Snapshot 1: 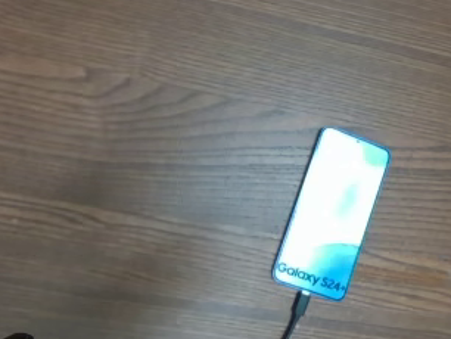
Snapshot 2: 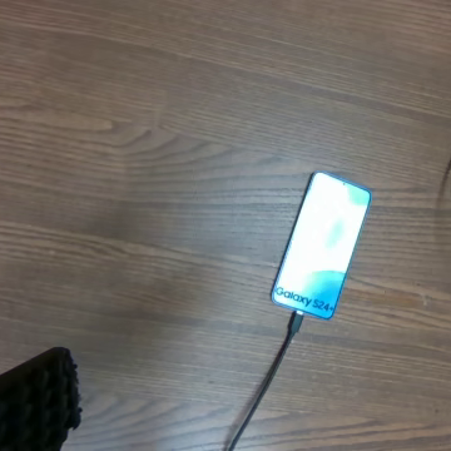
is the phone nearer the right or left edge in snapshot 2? Right.
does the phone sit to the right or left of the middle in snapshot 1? Right.
